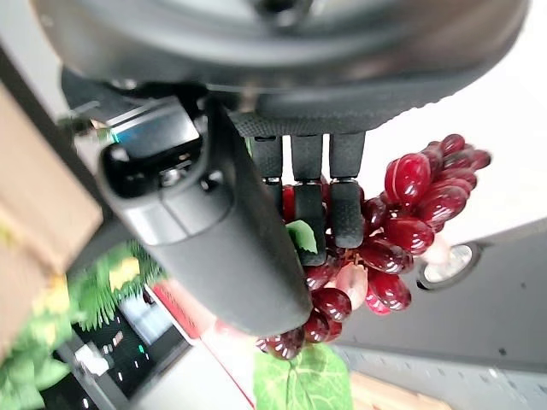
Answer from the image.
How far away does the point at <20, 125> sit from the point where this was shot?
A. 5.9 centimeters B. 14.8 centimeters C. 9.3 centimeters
B. 14.8 centimeters
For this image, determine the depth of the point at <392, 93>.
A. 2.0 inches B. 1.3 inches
A. 2.0 inches
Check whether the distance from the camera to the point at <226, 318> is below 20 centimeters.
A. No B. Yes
B. Yes
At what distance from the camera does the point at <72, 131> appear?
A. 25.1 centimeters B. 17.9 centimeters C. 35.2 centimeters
B. 17.9 centimeters
